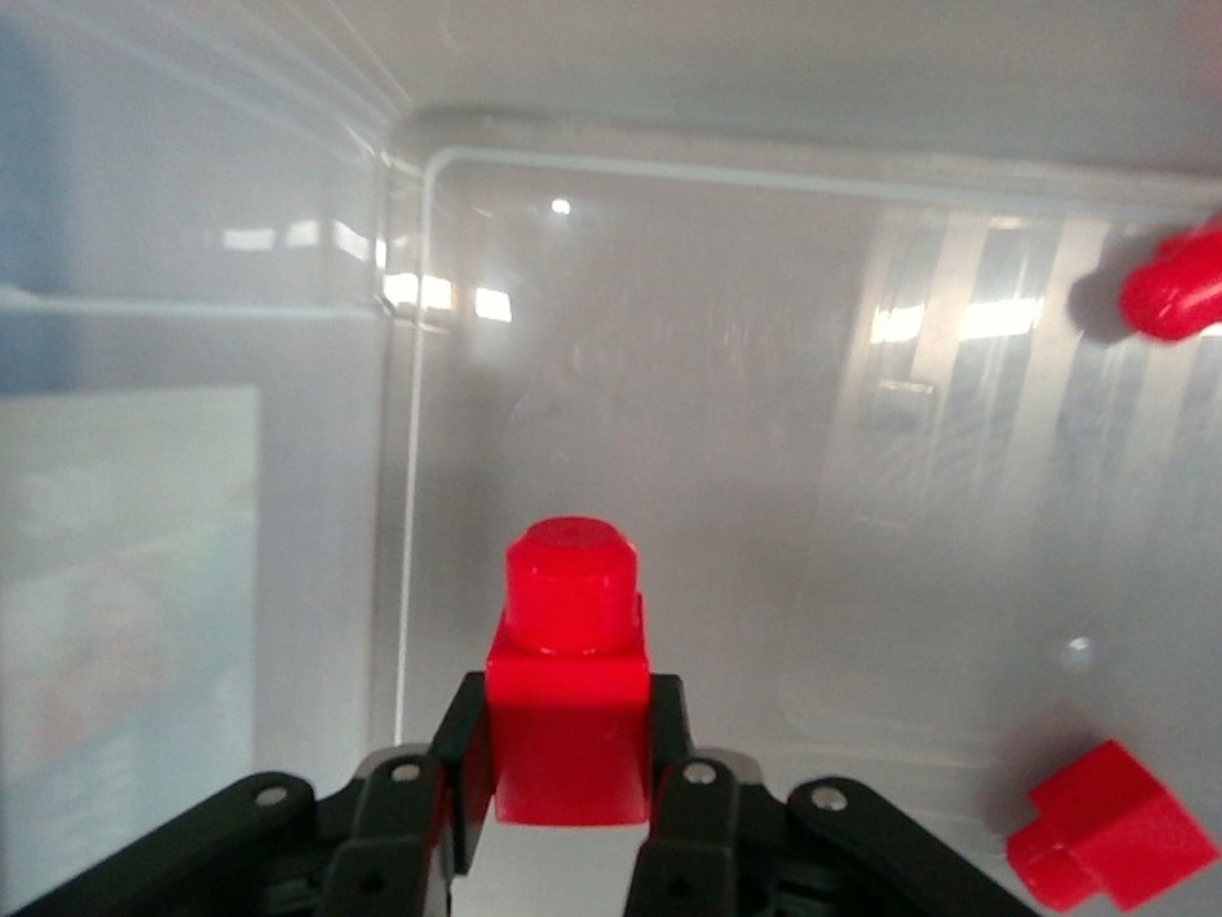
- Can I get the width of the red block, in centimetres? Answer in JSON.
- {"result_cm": 3.0}
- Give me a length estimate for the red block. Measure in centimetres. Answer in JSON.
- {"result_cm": 6.0}
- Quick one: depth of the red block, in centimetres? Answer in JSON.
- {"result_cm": 13.5}
